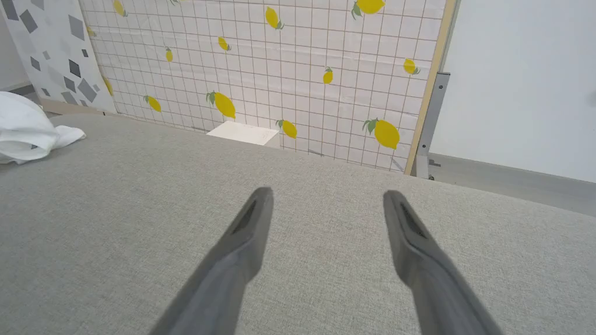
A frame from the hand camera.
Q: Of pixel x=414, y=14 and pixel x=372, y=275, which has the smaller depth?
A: pixel x=372, y=275
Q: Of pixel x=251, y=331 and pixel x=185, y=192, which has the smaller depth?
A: pixel x=251, y=331
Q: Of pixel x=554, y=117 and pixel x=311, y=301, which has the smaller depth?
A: pixel x=311, y=301
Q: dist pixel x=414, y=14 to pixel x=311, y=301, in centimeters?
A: around 74.9 cm
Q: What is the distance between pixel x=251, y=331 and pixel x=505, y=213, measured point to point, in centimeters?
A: around 32.7 cm
